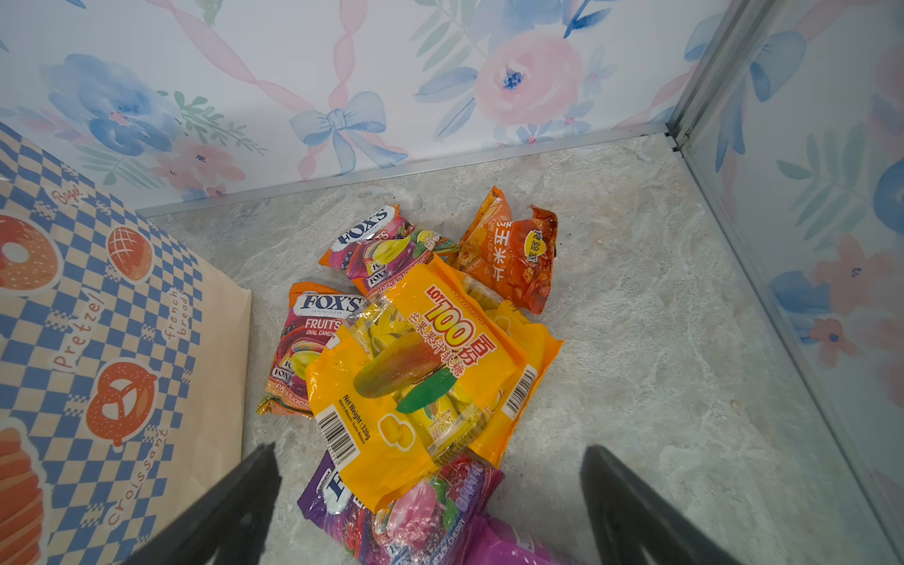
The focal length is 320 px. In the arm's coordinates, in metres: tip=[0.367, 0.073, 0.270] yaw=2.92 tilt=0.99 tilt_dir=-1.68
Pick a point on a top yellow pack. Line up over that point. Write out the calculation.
Top yellow pack: pixel (420, 361)
Spot straight below the gripper: (465, 469)
Error right in the picture ≈ -0.030 m
Error up in the picture ≈ 0.076 m
Picture right, in the arm's axes = (cos(yaw), sin(yaw)) = (cos(2.92), sin(2.92)) = (-0.976, 0.220)
Picture up, in the arm's axes = (-sin(yaw), cos(yaw)) = (-0.220, -0.976)
Move = error right × picture right + error up × picture up = -0.030 × (-0.976, 0.220) + 0.076 × (-0.220, -0.976) = (0.013, -0.081) m
New position = tip + move = (0.367, 0.073) + (0.013, -0.081) = (0.380, -0.008) m
Length of the move = √(0.013² + (-0.081)²) = 0.082 m
Already lined up (within 0.02 m)? 0.082 ≥ 0.02, so no
